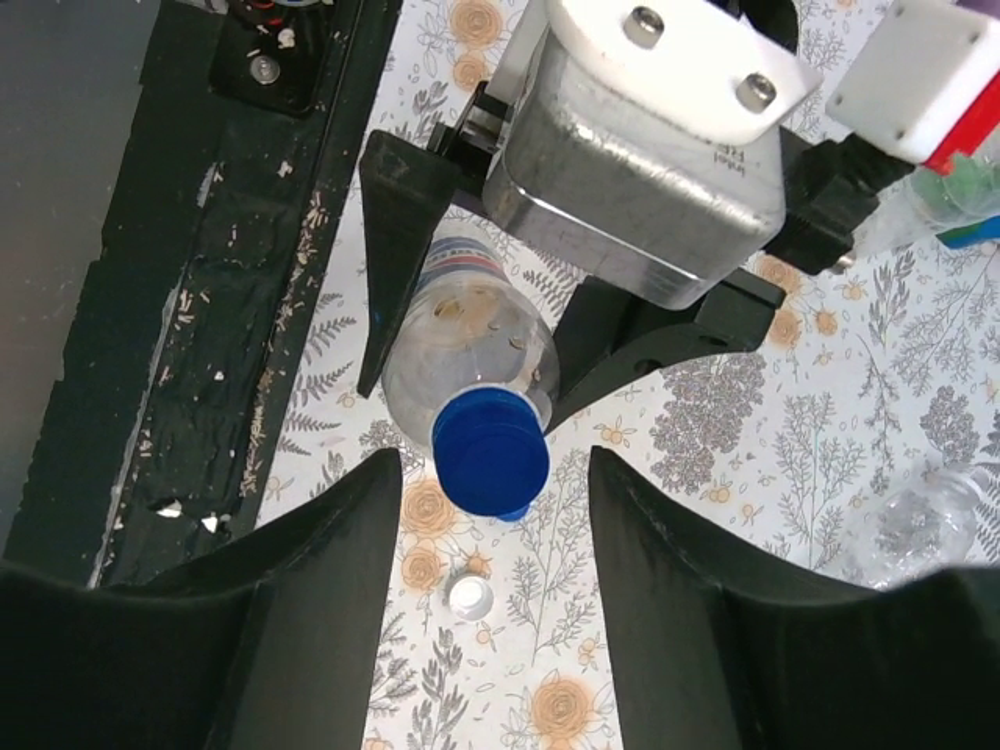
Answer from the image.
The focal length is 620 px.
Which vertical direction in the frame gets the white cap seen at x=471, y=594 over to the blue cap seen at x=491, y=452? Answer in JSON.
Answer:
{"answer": "up"}
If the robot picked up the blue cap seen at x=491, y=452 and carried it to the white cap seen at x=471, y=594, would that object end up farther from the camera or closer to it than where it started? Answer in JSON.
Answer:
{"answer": "farther"}
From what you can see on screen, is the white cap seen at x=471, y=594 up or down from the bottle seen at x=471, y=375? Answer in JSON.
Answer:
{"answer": "down"}
